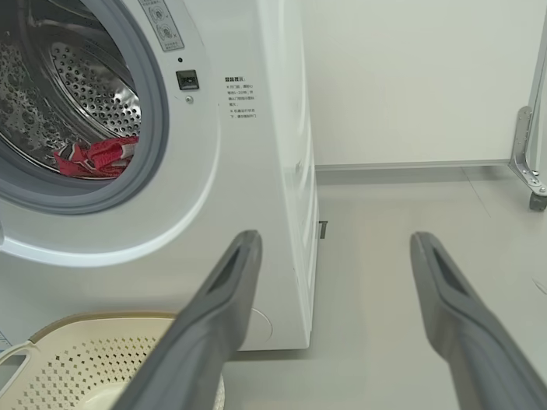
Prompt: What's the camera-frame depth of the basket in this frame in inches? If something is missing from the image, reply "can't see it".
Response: Around 22.6 inches.

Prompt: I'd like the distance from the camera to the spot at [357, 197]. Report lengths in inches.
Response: Approximately 45.9 inches.

